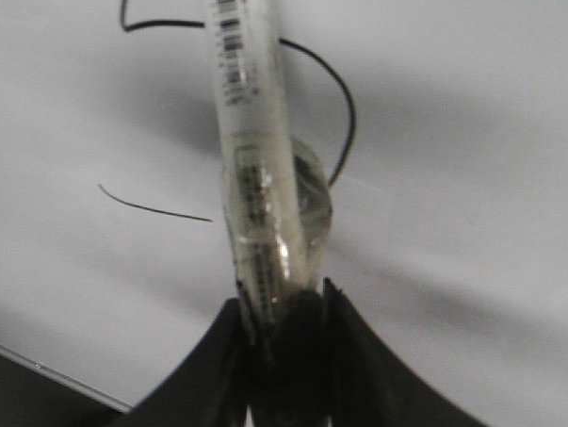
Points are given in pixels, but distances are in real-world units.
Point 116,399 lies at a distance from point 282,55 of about 27.6cm.
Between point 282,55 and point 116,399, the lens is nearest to point 282,55.
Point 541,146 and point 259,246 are 8.4cm apart.
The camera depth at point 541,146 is 12.8cm.
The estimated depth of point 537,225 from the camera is 14.3cm.
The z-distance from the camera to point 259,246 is 9.8cm.
